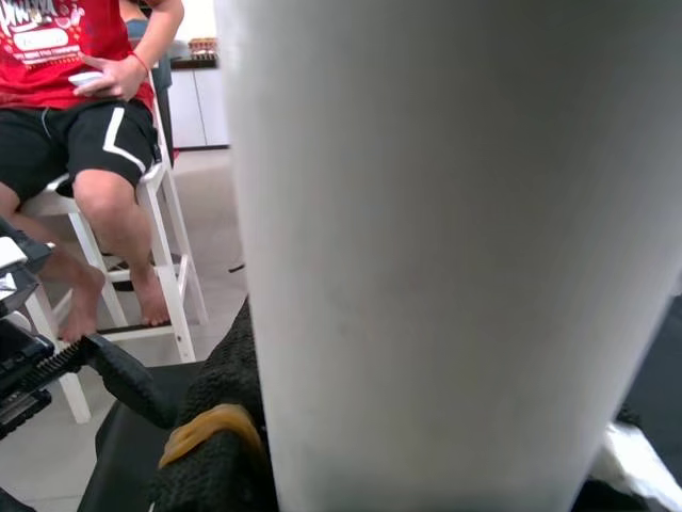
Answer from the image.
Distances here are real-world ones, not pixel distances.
Prompt: Quick check: how far is pixel 310,197 from pixel 536,313?
Response: about 27 millimeters

Prompt: Tell me the distance from the viewpoint to pixel 346,75.
Response: about 39 millimeters

Prompt: Which one's nearer, pixel 180,325 or pixel 17,372?
Response: pixel 17,372

Prompt: Give me the range from the camera to pixel 57,160.
Response: about 994 millimeters

Prompt: Pixel 20,191 vs pixel 310,197: is the first one nearer the camera? Answer yes or no.
Response: no

Prompt: Does pixel 536,313 fall at a range of less than 20 millimeters from the camera? Answer yes or no.
Response: no

